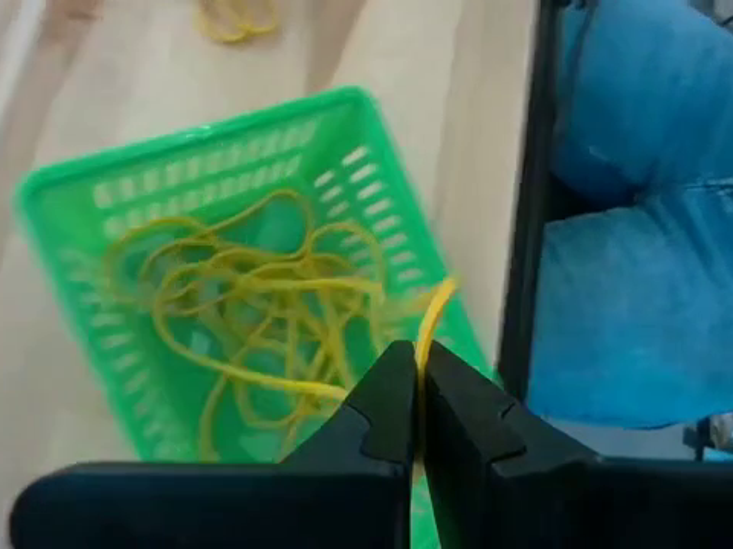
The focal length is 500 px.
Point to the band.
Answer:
[437, 302]

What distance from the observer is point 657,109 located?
495 millimetres

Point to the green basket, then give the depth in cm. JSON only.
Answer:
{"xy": [232, 275], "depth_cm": 19.8}

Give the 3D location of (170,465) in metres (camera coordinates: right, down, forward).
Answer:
(-0.014, 0.014, 0.035)

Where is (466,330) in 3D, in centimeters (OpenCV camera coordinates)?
(3.6, 2.0, 17.6)

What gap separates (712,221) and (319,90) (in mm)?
428

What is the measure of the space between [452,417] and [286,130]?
0.413ft

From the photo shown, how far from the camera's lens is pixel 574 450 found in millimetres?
60

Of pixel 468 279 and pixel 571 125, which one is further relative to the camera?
pixel 571 125

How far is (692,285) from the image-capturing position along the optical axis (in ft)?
1.48

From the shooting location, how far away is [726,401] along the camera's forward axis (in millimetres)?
471

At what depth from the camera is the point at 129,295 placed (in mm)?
181

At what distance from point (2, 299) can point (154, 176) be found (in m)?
0.07

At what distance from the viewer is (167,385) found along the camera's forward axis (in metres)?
0.18

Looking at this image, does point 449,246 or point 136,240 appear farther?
point 449,246

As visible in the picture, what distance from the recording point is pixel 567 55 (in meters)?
0.29

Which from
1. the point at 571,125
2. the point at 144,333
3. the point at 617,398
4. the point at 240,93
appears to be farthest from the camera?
the point at 571,125

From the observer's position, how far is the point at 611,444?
1284 millimetres

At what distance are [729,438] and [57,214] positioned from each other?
1831mm
